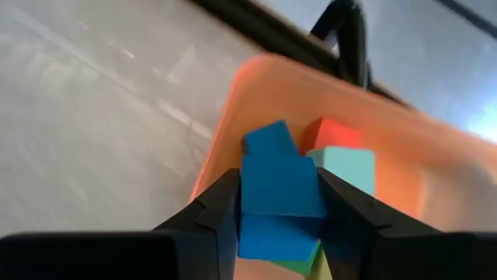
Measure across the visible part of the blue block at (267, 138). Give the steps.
Actual size ≈ 3.4 cm
Opposite edges: (244, 139), (291, 138)
Size in pixels = √((291 − 244)² + (139 − 138)²) = 47 px
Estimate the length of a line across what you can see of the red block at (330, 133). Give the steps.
Actual size ≈ 3.9 cm
Opposite edges: (303, 137), (356, 130)
Size in pixels = √((356 − 303)² + (137 − 130)²) = 53 px
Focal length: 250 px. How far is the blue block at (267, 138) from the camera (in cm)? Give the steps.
Distance from the camera = focal length × actual size ÷ size in pixels = 250 × 3.4 ÷ 47 = 18.1 cm
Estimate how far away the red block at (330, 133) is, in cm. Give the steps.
Distance from the camera = focal length × actual size ÷ size in pixels = 250 × 3.9 ÷ 53 = 18.4 cm
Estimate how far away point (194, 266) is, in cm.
4.4
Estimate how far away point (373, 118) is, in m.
0.166
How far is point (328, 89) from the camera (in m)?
0.151
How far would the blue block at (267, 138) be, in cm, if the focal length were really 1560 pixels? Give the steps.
Distance from the camera = focal length × actual size ÷ size in pixels = 1560 × 3.4 ÷ 47 = 112.9 cm
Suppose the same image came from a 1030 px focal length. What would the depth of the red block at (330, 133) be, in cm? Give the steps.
Distance from the camera = focal length × actual size ÷ size in pixels = 1030 × 3.9 ÷ 53 = 75.8 cm
